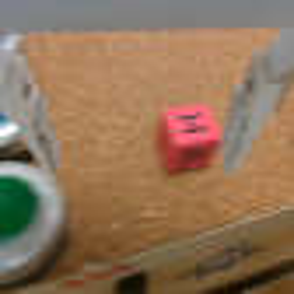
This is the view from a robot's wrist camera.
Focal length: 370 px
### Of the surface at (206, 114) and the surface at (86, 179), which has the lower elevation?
surface at (86, 179)

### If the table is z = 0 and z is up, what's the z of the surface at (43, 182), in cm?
3.4

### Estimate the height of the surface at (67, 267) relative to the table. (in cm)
0.0

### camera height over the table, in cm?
22.7

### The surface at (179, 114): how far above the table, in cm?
3.4

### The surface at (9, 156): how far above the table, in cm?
1.9

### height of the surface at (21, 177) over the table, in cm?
3.4

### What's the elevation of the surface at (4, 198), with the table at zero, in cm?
4.0

